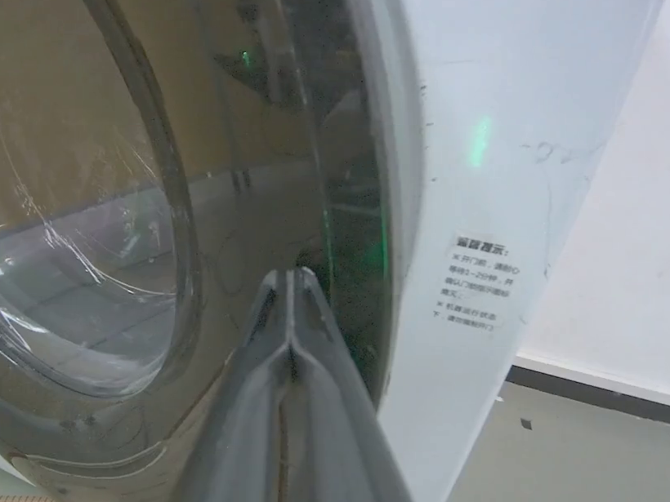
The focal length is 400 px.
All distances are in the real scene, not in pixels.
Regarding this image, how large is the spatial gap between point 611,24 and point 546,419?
0.807 metres

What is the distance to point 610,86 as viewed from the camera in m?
0.144

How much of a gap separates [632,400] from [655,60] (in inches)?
23.33

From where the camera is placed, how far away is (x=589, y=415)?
0.808 metres

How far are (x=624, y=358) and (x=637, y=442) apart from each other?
15.3 cm

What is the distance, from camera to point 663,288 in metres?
0.710

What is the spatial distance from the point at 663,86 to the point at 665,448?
2.038 feet

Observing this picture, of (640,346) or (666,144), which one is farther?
(640,346)

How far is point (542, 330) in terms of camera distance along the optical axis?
779mm

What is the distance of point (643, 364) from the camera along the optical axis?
773 mm

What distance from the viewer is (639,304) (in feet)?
2.387

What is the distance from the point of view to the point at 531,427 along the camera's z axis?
2.496 feet

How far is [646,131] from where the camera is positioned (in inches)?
24.48

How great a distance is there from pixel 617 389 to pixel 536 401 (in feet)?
0.460

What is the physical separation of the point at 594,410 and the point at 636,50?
87.3cm

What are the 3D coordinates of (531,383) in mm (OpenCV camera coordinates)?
(379, 258, 825)

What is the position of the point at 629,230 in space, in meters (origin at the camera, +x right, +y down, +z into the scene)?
(0.459, -0.032, 0.682)

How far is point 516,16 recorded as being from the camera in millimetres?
137

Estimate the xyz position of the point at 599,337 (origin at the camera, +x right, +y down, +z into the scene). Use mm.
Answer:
(466, 155, 765)

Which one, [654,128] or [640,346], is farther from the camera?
[640,346]
